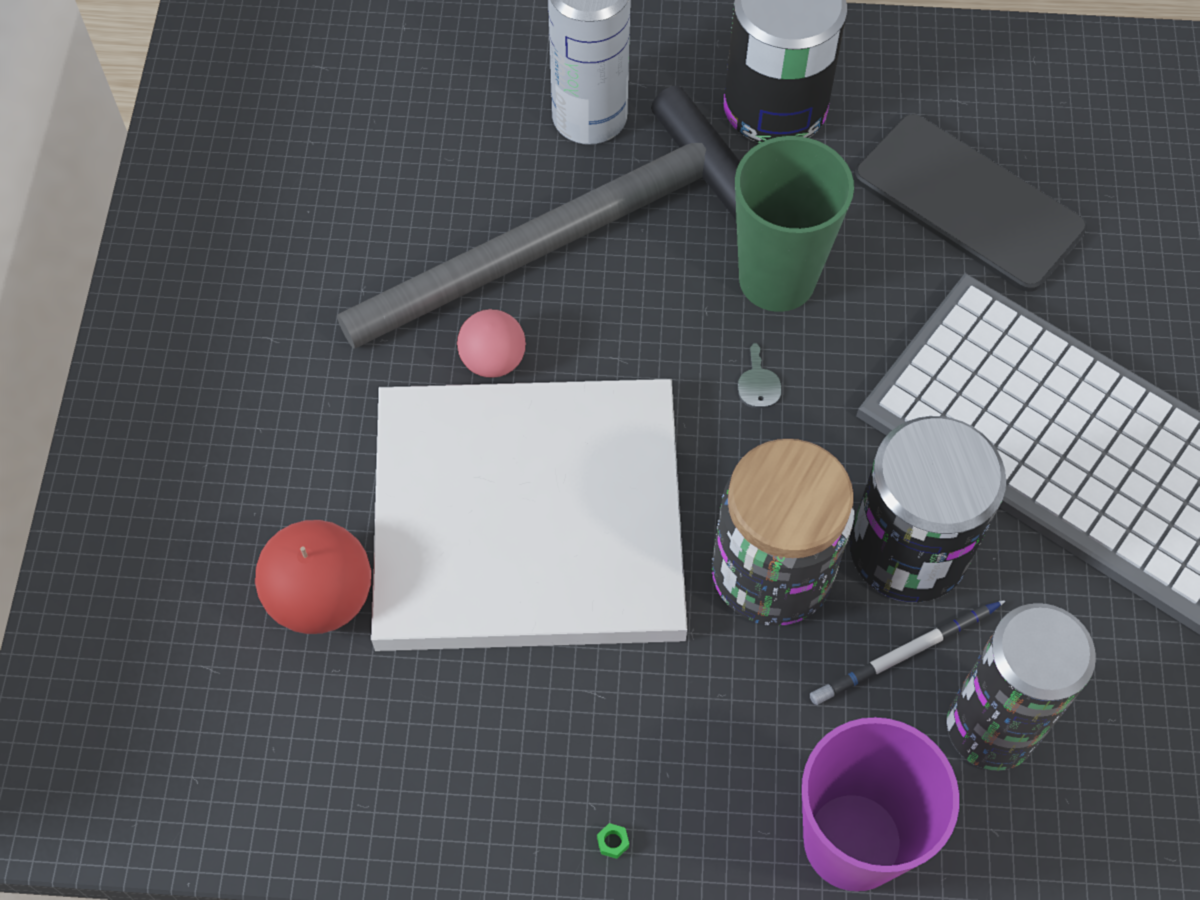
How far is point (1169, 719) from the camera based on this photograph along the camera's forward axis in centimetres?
97.6

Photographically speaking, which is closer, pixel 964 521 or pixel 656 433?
pixel 964 521

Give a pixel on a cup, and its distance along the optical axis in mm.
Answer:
[793, 200], 1082 mm

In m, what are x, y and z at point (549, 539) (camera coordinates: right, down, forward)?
(-0.031, 0.054, 1.006)

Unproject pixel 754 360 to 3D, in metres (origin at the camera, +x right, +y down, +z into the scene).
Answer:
(0.101, -0.059, 1.084)

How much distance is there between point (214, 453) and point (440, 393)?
5.87 inches

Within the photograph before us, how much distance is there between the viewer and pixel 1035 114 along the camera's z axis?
1181 mm

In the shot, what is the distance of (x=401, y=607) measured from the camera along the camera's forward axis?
98.5cm

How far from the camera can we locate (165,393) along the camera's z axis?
3.525 feet

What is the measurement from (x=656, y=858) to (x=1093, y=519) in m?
0.340

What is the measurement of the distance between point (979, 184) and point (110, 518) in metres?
0.621

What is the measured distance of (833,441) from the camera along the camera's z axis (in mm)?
1060

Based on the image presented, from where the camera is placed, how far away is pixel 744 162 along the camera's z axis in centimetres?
102.8

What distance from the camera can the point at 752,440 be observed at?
106.0 cm

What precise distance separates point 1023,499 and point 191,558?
51.6 centimetres

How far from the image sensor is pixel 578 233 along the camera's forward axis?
1115 mm

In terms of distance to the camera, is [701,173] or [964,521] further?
[701,173]

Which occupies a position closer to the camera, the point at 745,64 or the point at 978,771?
the point at 978,771

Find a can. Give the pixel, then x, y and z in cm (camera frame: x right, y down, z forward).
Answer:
[782,66], at (12.0, -25.2, 108.8)
